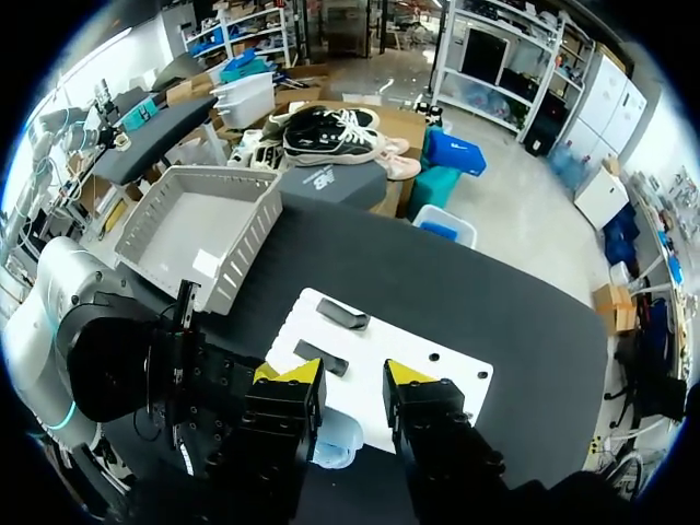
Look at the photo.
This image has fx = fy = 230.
- distance camera the box at <197, 225>
Reply in plain English.
- In camera coordinates, the box at <197, 225> has a depth of 387 mm.
- distance camera the spot at <171, 246>
Reply in plain English.
- In camera coordinates, the spot at <171, 246> has a depth of 367 mm.
- distance camera the spot at <347, 187>
Reply in plain English.
- In camera coordinates, the spot at <347, 187> has a depth of 591 mm.
- distance camera the spot at <444, 371>
Reply in plain English.
- In camera coordinates, the spot at <444, 371> has a depth of 271 mm.
- distance camera the spot at <259, 387>
Reply in plain English.
- In camera coordinates, the spot at <259, 387> has a depth of 80 mm.
- distance camera the spot at <494, 357>
Reply in plain English.
- In camera coordinates, the spot at <494, 357> has a depth of 283 mm.
- Camera-to-spot at <333, 103> range? Reply in plain English.
- The distance from the camera to the spot at <333, 103> is 1070 mm.
